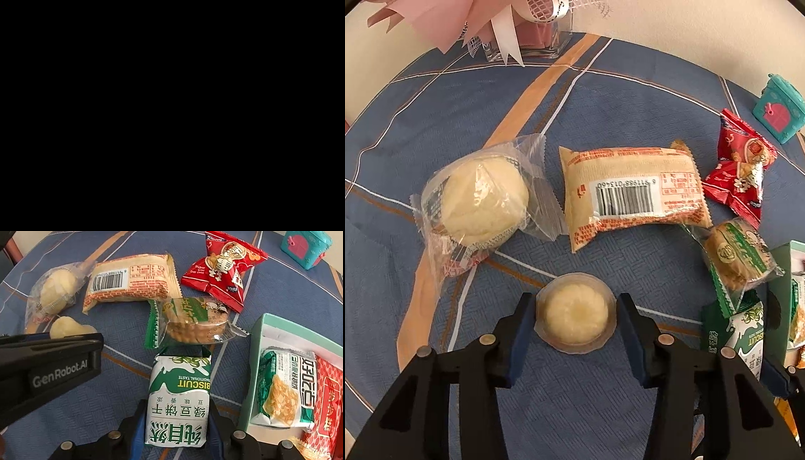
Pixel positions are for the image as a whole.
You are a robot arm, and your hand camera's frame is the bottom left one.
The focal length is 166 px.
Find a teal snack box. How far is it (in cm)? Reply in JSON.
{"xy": [257, 343], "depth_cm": 11.1}
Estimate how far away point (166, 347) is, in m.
0.118
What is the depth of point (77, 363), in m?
0.064
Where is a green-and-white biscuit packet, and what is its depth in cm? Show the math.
Position in the image: (179, 402)
Endpoints: (148, 393), (209, 398)
Apparent span = √((209 − 148)² + (398 − 393)²) = 61 px
Physical span ≈ 3.9 cm
Distance from the camera = focal length × physical span ÷ apparent span = 166 × 3.9 ÷ 61 = 10.6 cm
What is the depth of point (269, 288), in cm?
16.2
